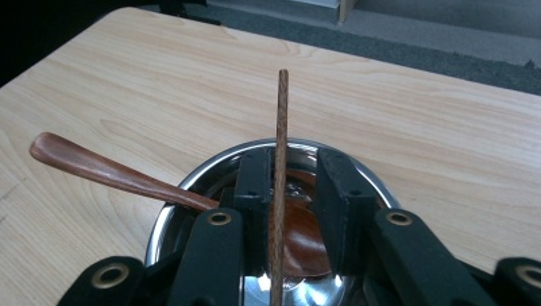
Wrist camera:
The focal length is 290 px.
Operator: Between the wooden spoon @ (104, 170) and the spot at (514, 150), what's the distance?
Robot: Around 0.285 meters.
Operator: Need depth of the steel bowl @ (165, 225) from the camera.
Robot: Around 0.161 meters.
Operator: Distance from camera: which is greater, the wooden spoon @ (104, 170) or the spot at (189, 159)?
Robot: The spot at (189, 159).
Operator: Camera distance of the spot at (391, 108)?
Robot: Around 0.260 meters.
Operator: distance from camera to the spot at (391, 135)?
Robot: Around 0.243 meters.
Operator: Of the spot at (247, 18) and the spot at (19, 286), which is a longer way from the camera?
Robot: The spot at (247, 18).
